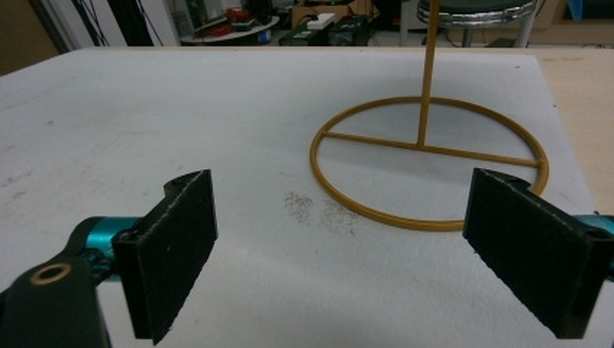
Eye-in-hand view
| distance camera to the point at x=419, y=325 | 13 cm. |
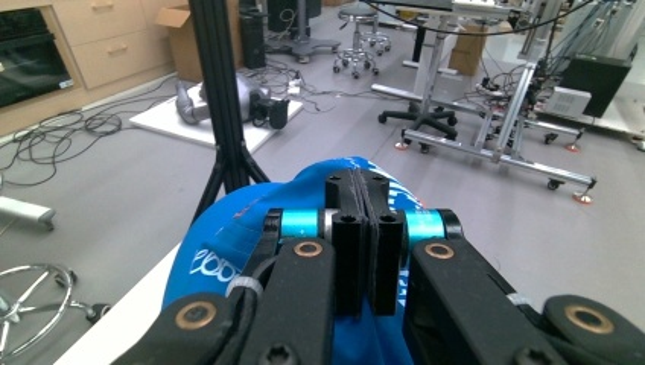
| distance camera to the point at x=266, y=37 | 345 cm. |
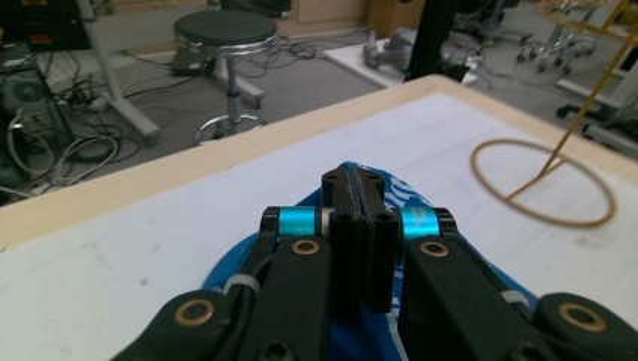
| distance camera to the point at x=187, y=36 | 93 cm. |
